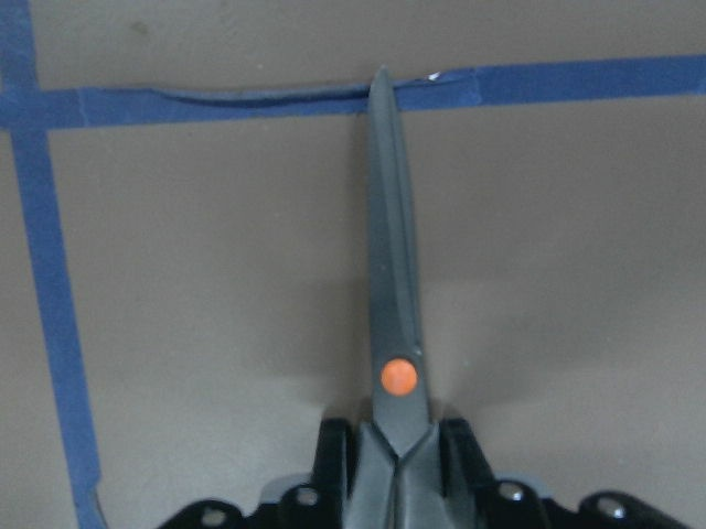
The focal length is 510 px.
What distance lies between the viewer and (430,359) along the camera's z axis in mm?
149

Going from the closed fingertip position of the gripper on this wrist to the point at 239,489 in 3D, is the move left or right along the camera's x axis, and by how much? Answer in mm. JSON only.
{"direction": "left", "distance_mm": 47}

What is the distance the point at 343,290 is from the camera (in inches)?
5.68

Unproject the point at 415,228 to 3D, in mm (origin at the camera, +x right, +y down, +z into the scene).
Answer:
(17, -10, 141)

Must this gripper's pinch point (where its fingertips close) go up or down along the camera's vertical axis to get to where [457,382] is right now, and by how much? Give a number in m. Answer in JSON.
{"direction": "up", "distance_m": 0.024}

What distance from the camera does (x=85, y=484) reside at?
0.509 ft

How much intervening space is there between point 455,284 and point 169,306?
0.081 meters

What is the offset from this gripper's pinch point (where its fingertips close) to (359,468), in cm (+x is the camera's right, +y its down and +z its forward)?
(-1.1, -0.1, -1.6)

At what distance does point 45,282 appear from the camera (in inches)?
5.63

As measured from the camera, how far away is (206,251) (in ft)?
0.466

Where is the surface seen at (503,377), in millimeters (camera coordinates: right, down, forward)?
(44, 33, 150)

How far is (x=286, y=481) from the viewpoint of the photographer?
155mm

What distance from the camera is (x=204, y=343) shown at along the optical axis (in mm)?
147

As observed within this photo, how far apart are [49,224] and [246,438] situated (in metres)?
0.082

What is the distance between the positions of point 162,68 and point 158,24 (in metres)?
0.011

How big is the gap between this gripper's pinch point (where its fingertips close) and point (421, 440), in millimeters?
20

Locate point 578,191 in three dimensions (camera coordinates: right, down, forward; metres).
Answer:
(0.061, -0.021, 0.140)

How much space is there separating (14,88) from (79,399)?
8.8cm

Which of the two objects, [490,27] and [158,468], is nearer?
[490,27]

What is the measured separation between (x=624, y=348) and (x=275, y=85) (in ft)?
0.404

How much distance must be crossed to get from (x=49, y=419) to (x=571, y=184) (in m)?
0.165

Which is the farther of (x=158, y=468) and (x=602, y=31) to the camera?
(x=158, y=468)

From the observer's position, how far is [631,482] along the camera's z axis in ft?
0.514

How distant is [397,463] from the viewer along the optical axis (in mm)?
144
